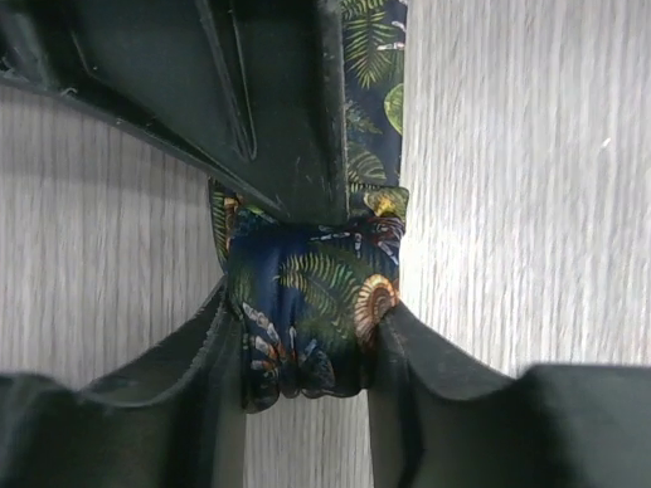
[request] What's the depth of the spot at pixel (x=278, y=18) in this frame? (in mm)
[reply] 92
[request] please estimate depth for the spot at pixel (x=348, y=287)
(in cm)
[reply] 12.1
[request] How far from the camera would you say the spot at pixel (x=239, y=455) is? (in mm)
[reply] 114
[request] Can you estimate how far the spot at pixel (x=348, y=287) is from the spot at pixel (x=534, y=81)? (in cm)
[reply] 10.0
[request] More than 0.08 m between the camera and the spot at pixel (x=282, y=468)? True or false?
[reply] true
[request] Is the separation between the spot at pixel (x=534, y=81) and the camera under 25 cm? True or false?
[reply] true
